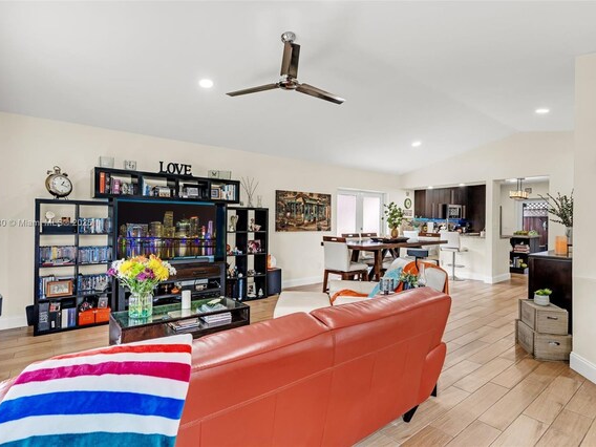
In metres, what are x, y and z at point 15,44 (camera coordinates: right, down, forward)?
(-2.30, -1.45, 2.73)

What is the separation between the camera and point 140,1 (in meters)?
2.38

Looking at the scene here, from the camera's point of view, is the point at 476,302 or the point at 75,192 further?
the point at 476,302

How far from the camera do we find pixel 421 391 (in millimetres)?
2043

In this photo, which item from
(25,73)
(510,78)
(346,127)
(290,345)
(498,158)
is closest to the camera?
(290,345)

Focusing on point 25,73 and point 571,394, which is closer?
point 571,394

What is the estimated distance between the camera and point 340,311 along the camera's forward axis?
1.50m

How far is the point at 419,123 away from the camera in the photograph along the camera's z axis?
17.3 feet

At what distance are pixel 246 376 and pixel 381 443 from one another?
4.14 ft

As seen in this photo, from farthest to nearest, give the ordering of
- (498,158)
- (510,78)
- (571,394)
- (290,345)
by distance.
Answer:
(498,158) → (510,78) → (571,394) → (290,345)

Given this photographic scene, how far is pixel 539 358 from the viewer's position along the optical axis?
312cm

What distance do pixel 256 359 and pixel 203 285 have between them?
3716 millimetres

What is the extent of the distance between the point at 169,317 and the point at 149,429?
7.17 ft

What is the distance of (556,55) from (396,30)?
58.4 inches

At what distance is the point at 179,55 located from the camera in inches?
119

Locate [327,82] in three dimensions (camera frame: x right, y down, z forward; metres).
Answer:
(0.33, -1.58, 3.80)

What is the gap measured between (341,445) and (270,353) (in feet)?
2.62

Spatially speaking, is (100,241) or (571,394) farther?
(100,241)

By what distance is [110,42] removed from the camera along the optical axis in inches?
109

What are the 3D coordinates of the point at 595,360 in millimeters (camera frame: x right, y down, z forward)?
(2347, 1081, 2715)

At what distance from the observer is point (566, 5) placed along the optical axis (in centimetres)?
233

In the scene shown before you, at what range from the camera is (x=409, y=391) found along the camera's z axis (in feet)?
6.36

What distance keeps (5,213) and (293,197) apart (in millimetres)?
4028
